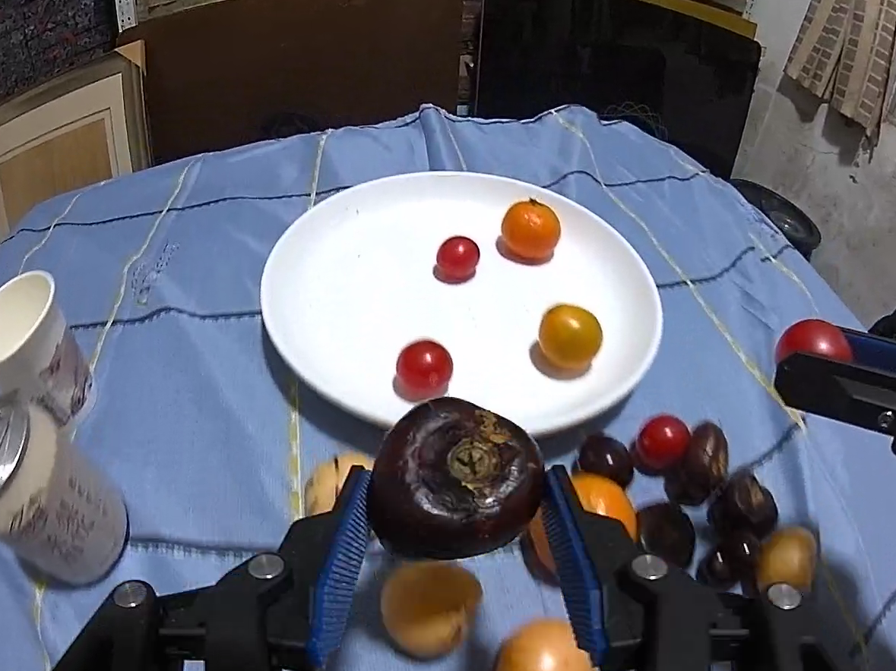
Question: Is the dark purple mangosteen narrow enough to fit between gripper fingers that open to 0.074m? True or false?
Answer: True

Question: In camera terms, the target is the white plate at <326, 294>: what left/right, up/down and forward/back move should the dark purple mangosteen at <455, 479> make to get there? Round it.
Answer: Left: 0.09m; up: 0.07m; forward: 0.19m

